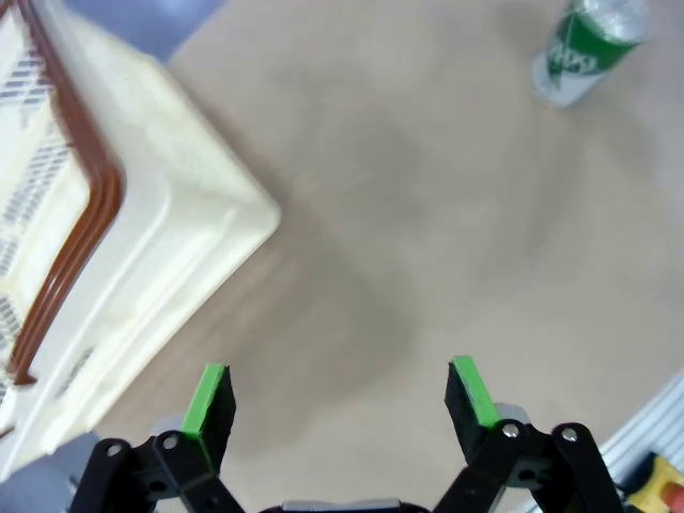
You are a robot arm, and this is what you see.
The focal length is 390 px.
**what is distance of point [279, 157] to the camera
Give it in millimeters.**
about 333 mm

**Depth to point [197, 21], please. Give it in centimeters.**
about 35.4 cm

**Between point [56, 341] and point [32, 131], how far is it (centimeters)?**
about 26.1 cm

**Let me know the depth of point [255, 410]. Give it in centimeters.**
about 35.2 cm

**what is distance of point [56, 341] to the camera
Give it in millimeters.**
about 174 mm

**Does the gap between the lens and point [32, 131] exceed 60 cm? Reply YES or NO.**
NO

